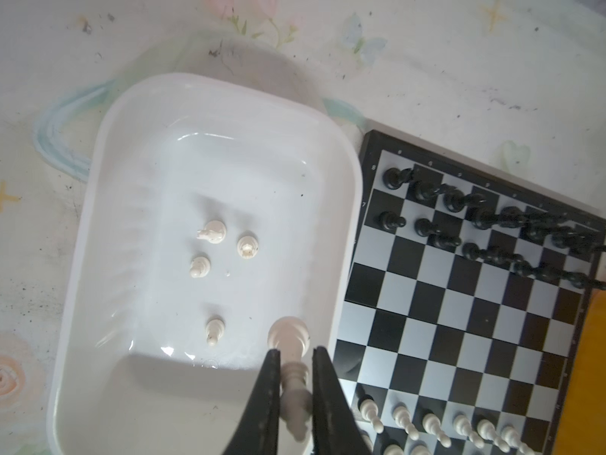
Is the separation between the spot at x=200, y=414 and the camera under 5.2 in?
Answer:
No
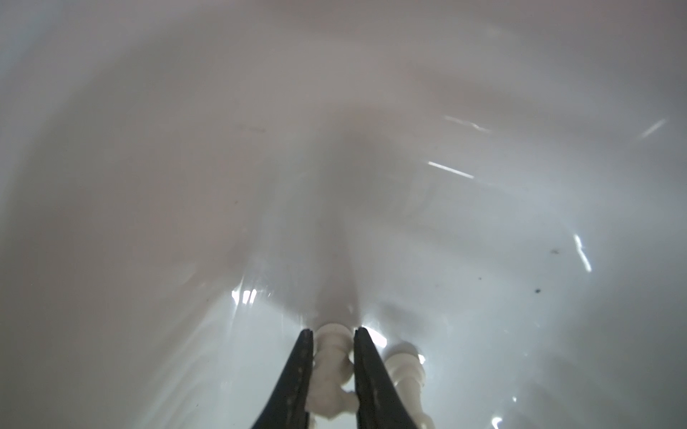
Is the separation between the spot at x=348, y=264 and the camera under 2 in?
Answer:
No
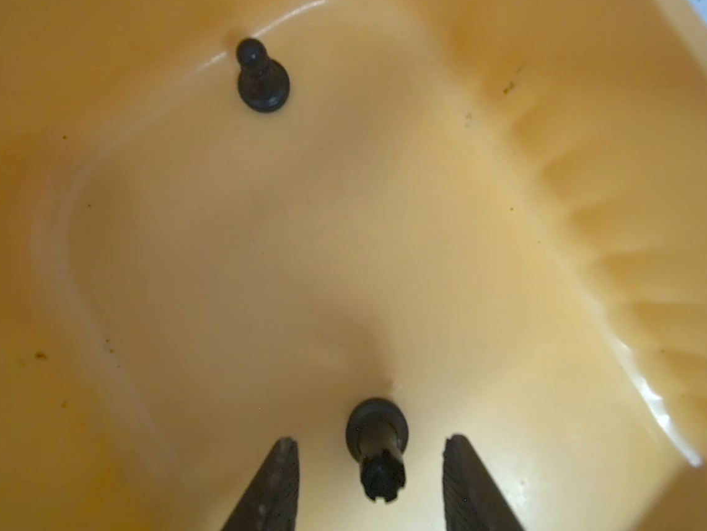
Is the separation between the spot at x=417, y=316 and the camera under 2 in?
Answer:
No
